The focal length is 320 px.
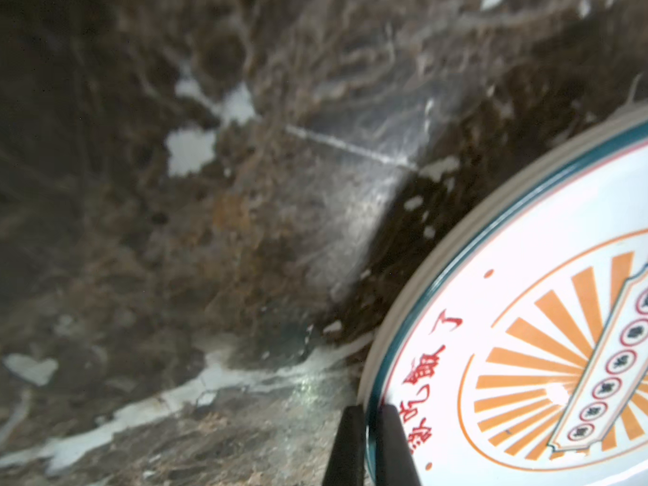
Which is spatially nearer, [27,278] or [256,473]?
[27,278]

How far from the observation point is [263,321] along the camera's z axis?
90 mm

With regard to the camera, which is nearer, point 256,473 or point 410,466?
point 410,466

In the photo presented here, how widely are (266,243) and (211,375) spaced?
0.142ft

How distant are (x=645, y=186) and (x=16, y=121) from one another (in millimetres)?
133

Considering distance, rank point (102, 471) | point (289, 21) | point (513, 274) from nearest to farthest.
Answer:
point (289, 21) → point (513, 274) → point (102, 471)

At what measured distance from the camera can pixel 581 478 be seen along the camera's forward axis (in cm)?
13.0

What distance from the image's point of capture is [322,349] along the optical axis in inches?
3.90

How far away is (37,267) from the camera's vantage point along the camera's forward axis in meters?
0.073

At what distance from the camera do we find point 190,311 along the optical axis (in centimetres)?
8.4

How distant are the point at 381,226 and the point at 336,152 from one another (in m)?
0.022

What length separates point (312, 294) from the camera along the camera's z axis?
8.8cm

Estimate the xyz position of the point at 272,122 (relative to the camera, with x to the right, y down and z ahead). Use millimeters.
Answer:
(-10, -23, 66)

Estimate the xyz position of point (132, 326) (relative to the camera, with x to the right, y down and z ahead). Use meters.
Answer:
(-0.045, 0.019, 0.084)

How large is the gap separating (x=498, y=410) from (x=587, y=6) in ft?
0.382

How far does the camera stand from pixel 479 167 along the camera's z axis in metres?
0.078

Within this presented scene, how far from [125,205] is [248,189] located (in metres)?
0.024

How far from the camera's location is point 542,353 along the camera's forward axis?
97 mm

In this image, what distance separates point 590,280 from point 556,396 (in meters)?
0.049

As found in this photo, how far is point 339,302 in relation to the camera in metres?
0.091

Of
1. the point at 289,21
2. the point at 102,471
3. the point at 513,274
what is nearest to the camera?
the point at 289,21

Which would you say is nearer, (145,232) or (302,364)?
(145,232)

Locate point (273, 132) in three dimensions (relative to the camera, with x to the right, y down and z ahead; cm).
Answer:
(-1.0, -2.1, 6.7)
